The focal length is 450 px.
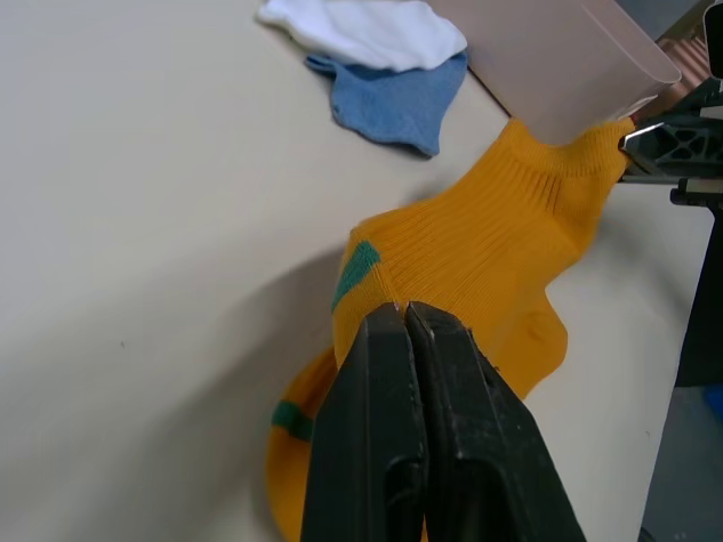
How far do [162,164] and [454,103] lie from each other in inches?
10.15

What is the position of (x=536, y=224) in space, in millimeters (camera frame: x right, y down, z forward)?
(77, -21, 197)

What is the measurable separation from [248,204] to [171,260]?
0.164ft

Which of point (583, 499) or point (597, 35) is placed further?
point (597, 35)

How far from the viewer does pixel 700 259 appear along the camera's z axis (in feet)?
1.59

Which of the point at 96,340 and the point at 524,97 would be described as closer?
the point at 96,340

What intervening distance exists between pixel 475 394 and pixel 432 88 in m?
0.33

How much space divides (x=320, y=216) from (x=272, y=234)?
0.03 m

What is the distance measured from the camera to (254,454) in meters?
0.15

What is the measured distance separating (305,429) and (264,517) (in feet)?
0.10

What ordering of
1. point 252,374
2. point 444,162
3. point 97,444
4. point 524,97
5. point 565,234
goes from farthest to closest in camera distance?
point 524,97 > point 444,162 > point 565,234 > point 252,374 > point 97,444

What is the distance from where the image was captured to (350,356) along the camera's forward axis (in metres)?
0.07

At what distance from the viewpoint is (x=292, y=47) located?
0.30 metres

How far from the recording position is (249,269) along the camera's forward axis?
0.19 metres

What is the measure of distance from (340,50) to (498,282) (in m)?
0.20

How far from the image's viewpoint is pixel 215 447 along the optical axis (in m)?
0.14

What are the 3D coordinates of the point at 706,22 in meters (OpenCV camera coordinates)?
(0.186, -0.134, 0.239)

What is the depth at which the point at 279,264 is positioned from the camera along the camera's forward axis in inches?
7.85

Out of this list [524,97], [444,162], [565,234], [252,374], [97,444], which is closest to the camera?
[97,444]

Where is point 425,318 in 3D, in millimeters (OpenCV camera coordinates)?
(12, 9, 84)

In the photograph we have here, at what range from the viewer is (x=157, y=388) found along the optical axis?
0.476 feet

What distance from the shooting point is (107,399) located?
13.7 cm

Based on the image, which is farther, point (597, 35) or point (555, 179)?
point (597, 35)
